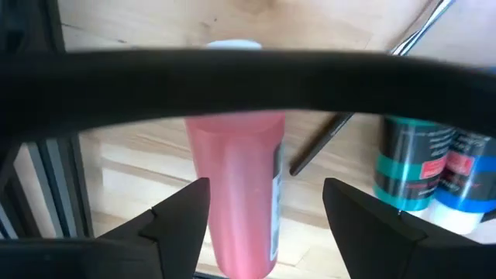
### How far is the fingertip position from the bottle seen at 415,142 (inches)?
2.8 inches

